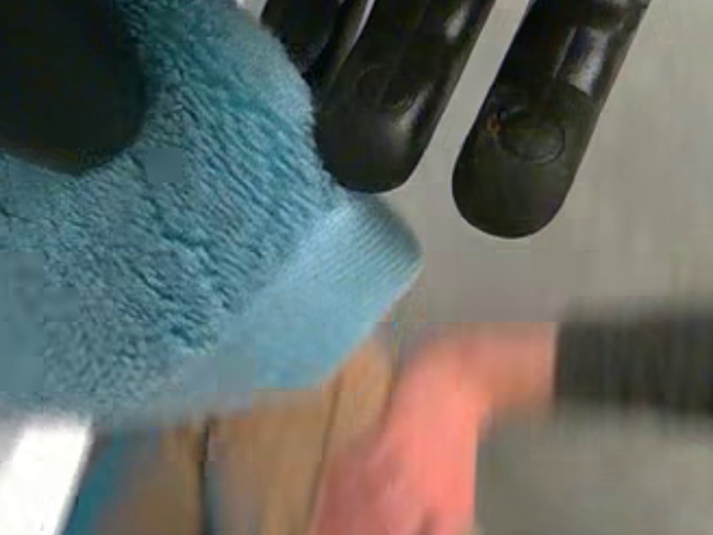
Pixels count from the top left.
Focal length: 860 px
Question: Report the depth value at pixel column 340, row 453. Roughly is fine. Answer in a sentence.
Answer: From where the picture was taken, pixel column 340, row 453 is about 53 cm away.

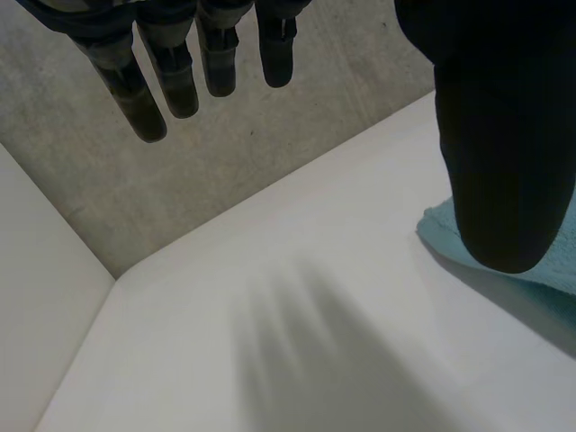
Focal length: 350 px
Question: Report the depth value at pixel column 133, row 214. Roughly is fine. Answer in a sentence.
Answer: From where the picture was taken, pixel column 133, row 214 is about 64 cm away.

